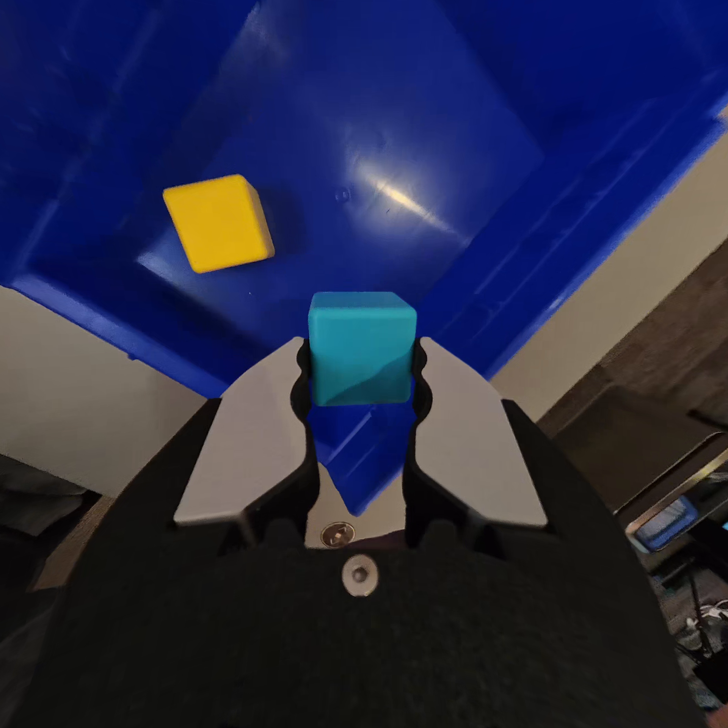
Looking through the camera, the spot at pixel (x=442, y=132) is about 0.20 m away.
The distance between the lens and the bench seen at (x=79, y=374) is 0.22 m.
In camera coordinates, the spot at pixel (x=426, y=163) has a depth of 0.20 m.
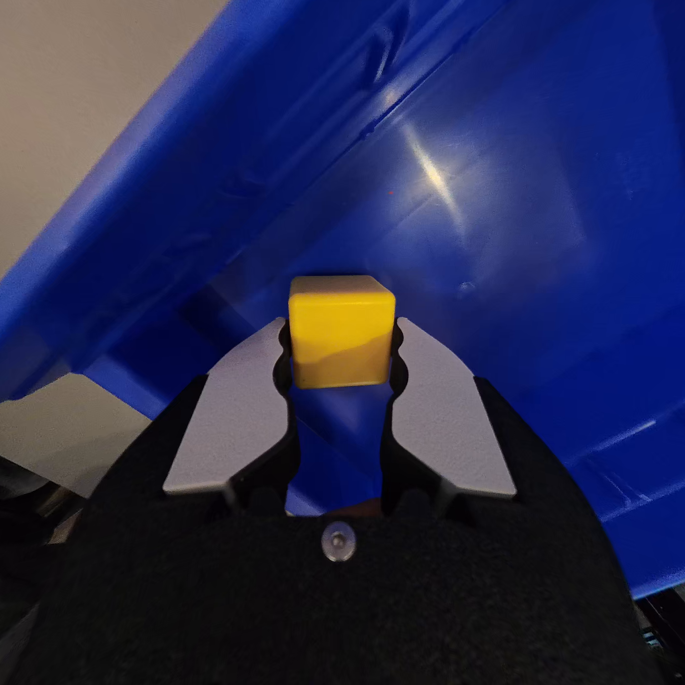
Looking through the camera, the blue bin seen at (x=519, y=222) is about 0.15 m away.
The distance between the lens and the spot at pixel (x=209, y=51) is 0.04 m.
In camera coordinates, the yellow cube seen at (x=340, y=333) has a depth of 0.11 m.
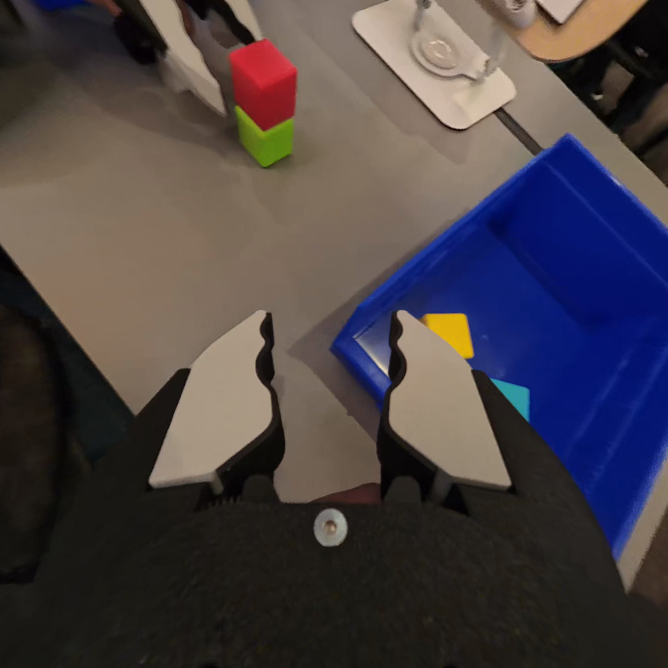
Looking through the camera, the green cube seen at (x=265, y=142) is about 0.27 m away.
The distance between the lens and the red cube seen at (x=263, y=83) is 0.23 m.
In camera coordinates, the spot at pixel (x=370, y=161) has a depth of 0.34 m.
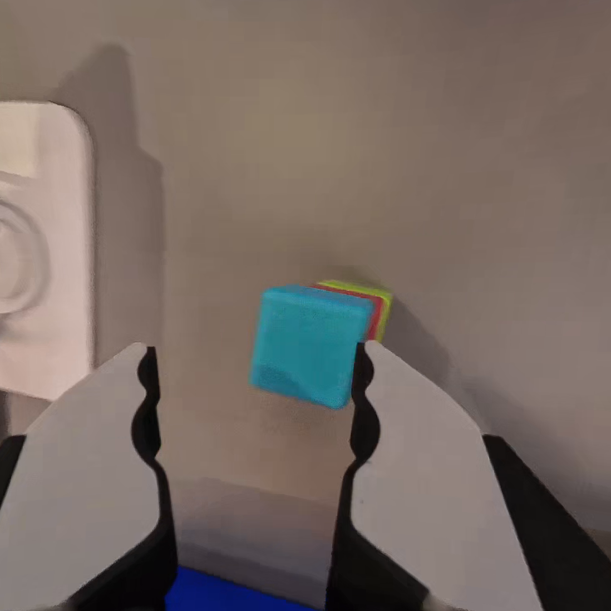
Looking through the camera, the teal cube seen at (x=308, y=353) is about 0.17 m away.
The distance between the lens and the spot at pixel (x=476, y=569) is 0.06 m.
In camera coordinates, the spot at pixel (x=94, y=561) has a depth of 0.06 m.
